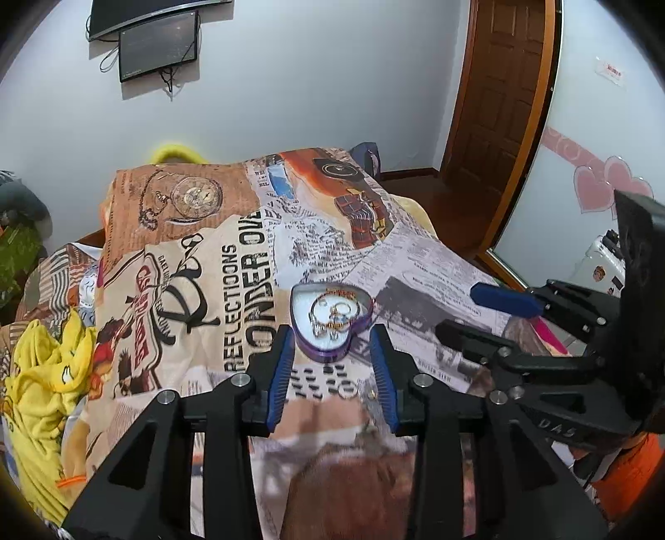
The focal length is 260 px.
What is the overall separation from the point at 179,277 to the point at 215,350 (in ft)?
0.402

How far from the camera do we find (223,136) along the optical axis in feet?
3.710

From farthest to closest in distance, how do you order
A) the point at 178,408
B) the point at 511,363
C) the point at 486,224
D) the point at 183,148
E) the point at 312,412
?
the point at 486,224, the point at 183,148, the point at 312,412, the point at 511,363, the point at 178,408

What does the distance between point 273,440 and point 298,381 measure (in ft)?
0.245

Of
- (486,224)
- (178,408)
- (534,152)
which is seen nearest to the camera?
(178,408)

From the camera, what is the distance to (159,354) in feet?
0.751

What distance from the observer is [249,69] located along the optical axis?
94.1 cm

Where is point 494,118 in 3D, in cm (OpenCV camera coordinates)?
(116.5, -107.6, 133.3)

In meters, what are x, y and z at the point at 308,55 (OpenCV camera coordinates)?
(-0.133, -1.138, 1.010)

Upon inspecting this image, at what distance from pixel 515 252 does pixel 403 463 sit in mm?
1278

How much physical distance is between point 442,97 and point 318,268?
6.666 ft

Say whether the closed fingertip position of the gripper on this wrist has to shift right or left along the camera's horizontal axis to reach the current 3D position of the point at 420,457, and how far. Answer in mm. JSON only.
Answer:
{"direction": "right", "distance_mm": 23}

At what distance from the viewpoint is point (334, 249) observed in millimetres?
406

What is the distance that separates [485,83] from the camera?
1.250 meters

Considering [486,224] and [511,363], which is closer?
[511,363]

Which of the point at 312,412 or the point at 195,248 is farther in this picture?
the point at 195,248

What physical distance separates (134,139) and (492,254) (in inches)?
77.55

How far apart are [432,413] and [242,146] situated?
1.456 m

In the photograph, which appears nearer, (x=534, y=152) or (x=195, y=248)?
(x=195, y=248)

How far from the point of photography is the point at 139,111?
2.575 feet

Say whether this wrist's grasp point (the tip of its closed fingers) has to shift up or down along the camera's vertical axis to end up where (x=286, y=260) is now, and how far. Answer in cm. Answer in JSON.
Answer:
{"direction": "up", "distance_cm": 4.5}

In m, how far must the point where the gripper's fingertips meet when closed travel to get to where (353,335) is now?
0.168

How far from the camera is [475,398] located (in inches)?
2.69

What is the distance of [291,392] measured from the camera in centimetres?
22.7

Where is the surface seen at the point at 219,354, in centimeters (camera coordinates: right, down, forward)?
(-12.3, 9.3, 24.6)

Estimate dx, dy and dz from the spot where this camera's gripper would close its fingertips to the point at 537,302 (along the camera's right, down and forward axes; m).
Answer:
(0.140, -0.011, 0.002)

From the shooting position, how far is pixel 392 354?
94 mm
